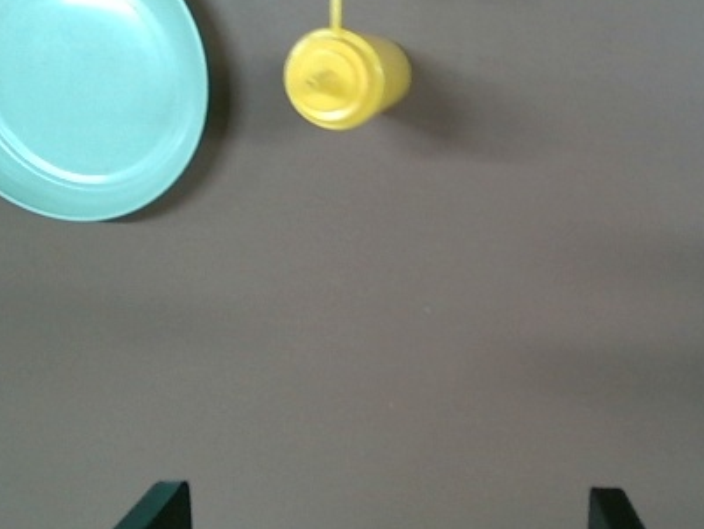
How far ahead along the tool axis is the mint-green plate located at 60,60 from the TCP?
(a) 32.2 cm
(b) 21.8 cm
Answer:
(a) 32.2 cm
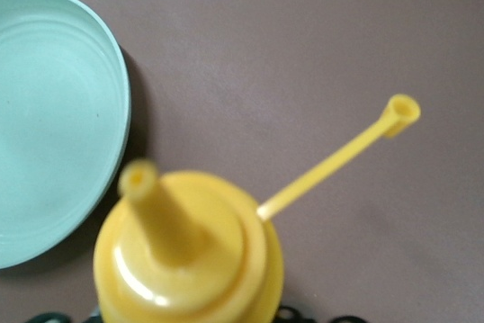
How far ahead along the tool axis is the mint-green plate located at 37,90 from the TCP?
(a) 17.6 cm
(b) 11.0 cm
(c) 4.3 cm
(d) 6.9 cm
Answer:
(b) 11.0 cm
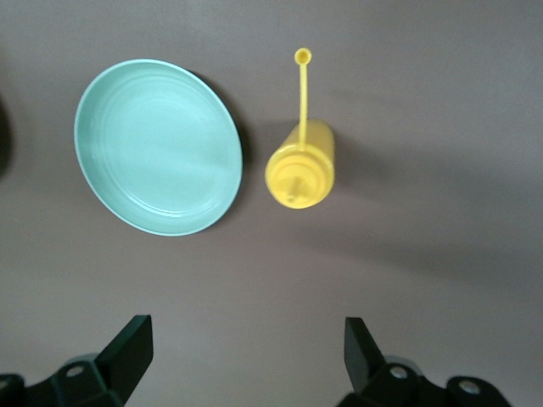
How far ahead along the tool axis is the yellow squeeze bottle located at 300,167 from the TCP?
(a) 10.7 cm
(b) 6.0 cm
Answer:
(b) 6.0 cm
